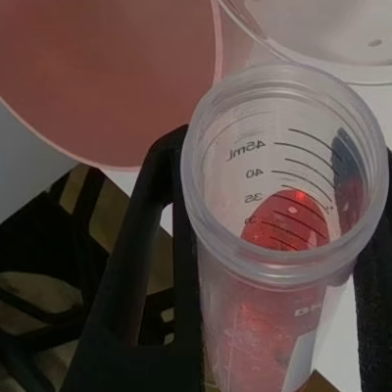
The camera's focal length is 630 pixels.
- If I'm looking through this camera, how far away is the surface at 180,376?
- 7.6 cm or so.
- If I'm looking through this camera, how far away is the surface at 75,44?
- 29.9 cm or so.
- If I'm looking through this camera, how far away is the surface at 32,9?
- 29.2 cm or so.
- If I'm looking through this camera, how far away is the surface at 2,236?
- 103.2 cm or so.
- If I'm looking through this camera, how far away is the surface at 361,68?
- 14.1 cm or so.
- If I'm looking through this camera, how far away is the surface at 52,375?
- 94.7 cm or so.
